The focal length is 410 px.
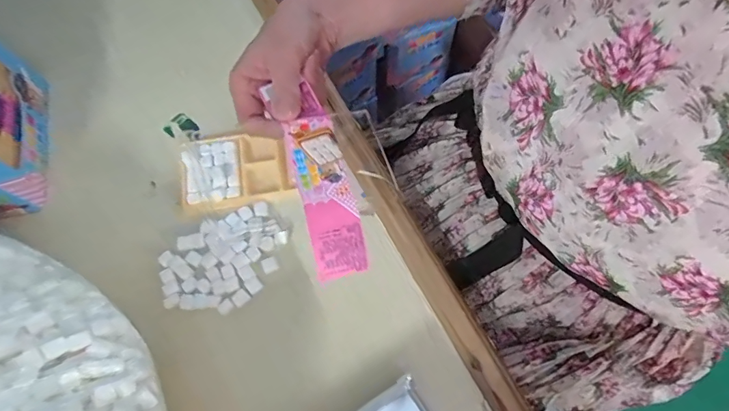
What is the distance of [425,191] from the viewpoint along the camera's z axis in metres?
0.424

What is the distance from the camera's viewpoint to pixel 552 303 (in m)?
0.355

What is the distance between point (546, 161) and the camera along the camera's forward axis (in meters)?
0.240

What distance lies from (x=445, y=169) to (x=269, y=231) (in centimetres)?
18.2

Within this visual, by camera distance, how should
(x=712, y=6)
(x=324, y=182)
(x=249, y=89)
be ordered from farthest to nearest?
(x=249, y=89) > (x=324, y=182) > (x=712, y=6)

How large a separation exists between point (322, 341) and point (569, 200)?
9.52 inches

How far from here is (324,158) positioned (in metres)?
0.293

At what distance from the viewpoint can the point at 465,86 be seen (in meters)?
0.451

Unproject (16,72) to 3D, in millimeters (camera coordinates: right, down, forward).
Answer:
(-330, -126, 403)

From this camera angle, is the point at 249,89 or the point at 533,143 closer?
the point at 533,143

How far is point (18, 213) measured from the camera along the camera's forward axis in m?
0.403

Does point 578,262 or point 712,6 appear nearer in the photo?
point 712,6

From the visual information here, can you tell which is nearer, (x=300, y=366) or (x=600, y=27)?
(x=600, y=27)

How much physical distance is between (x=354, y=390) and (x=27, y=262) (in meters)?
0.264

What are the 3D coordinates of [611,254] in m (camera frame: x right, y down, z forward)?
(0.140, 0.027, 0.230)

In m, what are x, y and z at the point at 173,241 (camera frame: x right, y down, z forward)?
(-0.176, 0.033, 0.386)

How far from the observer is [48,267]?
11.62 inches

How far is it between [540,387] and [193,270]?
33.2 cm

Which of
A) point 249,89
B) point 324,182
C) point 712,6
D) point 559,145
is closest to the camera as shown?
point 712,6

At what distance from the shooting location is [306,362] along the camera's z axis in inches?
14.32

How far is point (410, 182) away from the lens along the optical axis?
0.435m

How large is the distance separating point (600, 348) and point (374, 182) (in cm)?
25.0

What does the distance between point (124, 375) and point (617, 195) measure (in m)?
0.306
